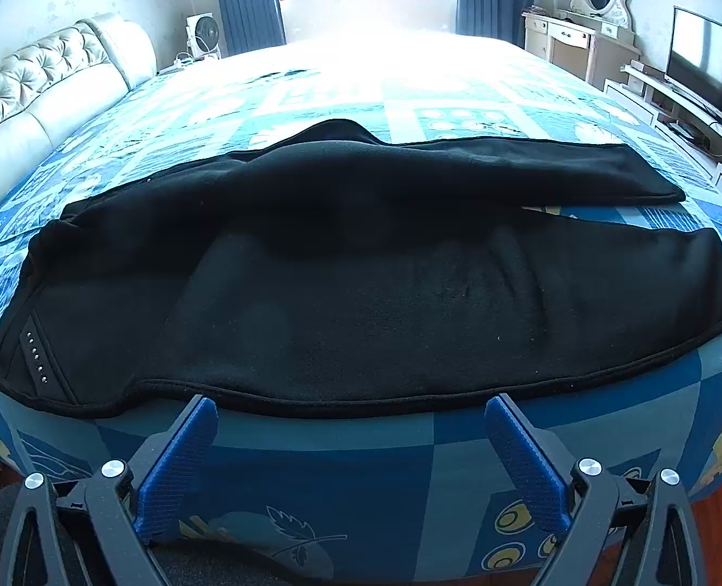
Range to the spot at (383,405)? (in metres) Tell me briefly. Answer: That's 0.15 meters.
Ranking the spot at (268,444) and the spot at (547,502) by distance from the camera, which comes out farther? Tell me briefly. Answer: I'd go with the spot at (268,444).
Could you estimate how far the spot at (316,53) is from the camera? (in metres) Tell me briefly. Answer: Its depth is about 0.87 meters.
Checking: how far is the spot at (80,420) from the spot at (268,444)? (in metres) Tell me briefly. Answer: roughly 0.14 meters
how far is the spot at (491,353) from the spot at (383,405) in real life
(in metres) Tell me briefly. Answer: I'd say 0.06 meters.
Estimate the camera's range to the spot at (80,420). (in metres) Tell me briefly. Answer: Estimated at 0.15 meters.
